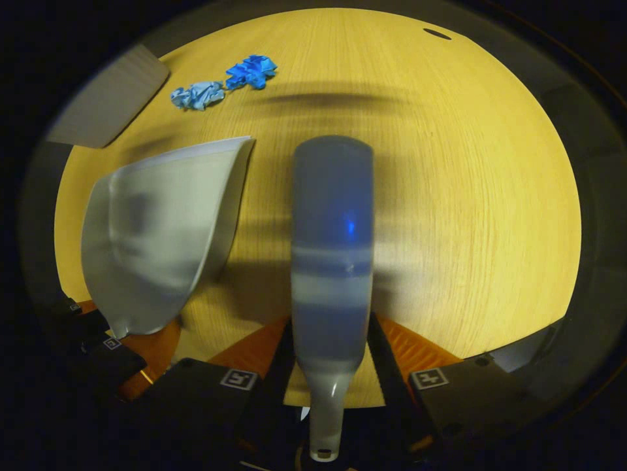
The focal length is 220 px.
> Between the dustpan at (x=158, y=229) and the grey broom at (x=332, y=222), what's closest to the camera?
The grey broom
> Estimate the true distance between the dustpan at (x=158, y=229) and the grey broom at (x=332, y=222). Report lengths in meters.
0.150 metres
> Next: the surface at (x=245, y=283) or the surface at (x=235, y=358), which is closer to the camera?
The surface at (x=235, y=358)
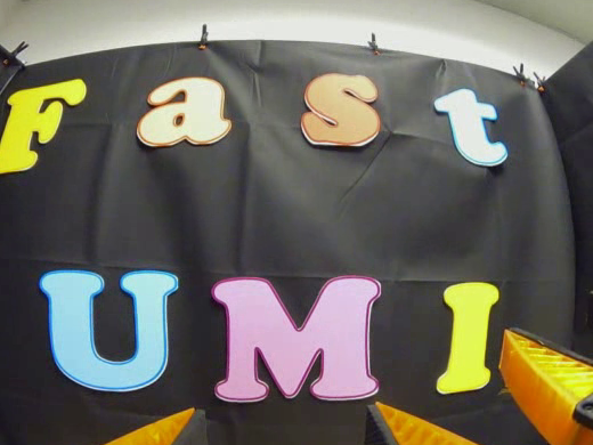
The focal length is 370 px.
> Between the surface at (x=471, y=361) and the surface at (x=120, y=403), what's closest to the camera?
The surface at (x=120, y=403)
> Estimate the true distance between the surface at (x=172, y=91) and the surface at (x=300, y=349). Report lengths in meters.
0.548 metres
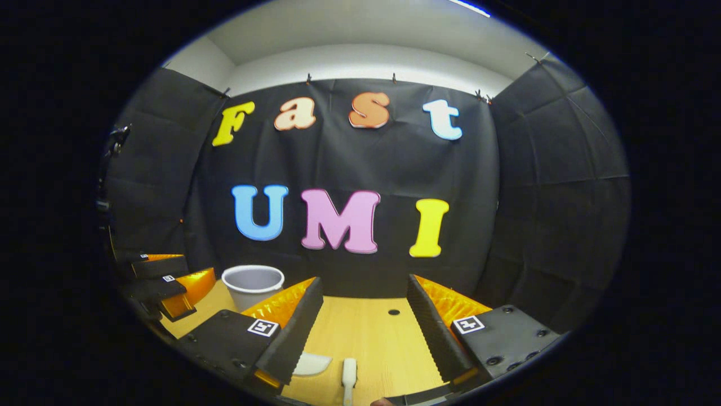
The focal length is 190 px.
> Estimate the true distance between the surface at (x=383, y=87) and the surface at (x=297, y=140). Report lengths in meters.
0.430 metres
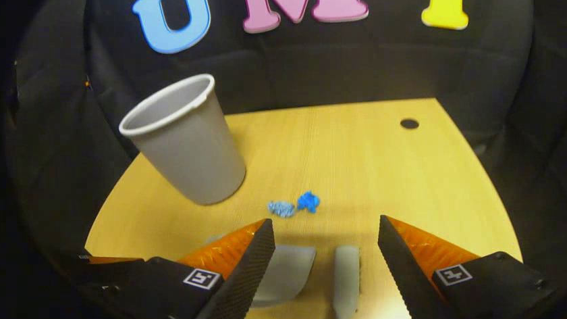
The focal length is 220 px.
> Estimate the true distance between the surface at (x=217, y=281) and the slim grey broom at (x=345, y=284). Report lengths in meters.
0.237 metres
